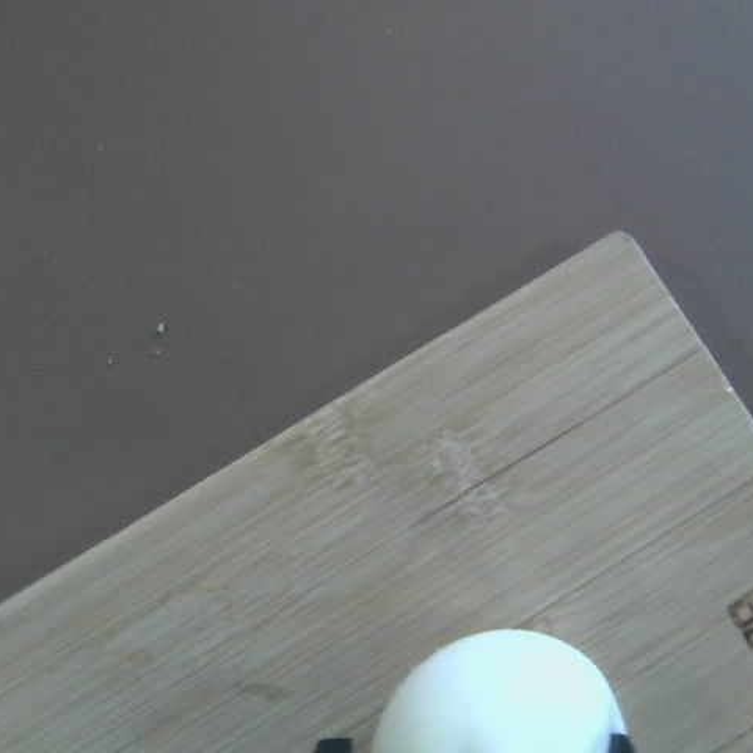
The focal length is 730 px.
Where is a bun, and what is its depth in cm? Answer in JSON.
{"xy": [499, 691], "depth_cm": 14.4}
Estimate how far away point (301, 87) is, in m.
0.195
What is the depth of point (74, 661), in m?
0.165
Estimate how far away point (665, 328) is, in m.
0.170
